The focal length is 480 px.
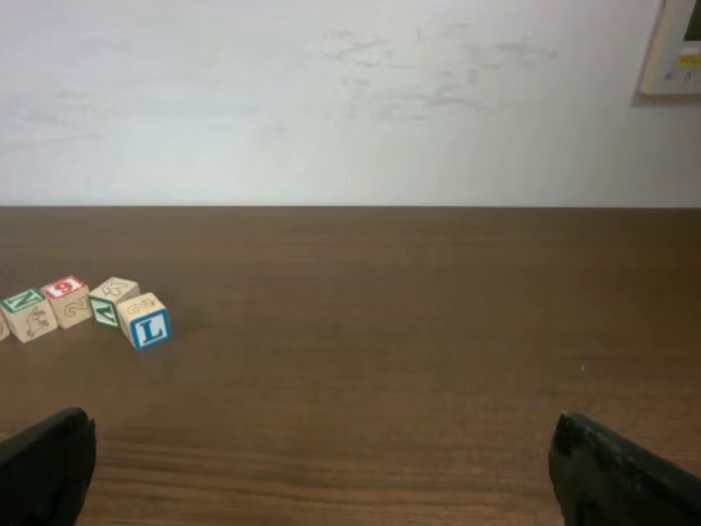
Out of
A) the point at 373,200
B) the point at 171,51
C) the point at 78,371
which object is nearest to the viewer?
the point at 78,371

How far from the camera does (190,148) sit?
0.60 m

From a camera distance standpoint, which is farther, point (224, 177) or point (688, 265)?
point (224, 177)

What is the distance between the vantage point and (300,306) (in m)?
0.43

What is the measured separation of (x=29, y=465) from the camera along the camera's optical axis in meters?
0.07

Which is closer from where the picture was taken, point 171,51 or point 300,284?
point 300,284

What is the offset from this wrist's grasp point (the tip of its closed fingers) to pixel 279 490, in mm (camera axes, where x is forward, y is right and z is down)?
(175, -35, 96)

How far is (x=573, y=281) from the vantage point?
48.0cm

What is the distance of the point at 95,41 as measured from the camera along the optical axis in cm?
53.5

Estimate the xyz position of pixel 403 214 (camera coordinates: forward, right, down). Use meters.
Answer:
(0.616, 0.067, -0.063)

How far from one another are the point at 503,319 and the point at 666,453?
15.0 centimetres

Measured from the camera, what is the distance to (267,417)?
12.47 inches

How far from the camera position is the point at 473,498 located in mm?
270

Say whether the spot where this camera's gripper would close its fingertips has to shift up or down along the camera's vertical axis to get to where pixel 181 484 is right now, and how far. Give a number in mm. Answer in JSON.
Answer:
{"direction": "down", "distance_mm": 95}

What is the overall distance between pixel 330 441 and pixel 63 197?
54.9cm

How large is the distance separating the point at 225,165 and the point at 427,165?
26.2 cm

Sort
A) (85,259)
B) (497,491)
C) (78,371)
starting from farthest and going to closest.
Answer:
(85,259)
(78,371)
(497,491)

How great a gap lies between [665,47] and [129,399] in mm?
648

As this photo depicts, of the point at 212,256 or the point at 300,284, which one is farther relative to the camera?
the point at 212,256

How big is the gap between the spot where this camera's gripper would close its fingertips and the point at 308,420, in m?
0.23

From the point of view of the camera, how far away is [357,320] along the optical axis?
414 millimetres

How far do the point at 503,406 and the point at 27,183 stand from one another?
65.5cm

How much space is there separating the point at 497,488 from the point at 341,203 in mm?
434

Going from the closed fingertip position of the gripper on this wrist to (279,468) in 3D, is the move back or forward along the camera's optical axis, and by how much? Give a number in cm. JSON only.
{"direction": "forward", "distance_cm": 18.8}

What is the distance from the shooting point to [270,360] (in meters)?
0.37

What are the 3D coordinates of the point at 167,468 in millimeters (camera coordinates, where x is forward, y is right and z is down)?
(279, -111, 124)

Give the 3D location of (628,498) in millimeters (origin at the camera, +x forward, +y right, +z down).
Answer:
(75, 42, 36)
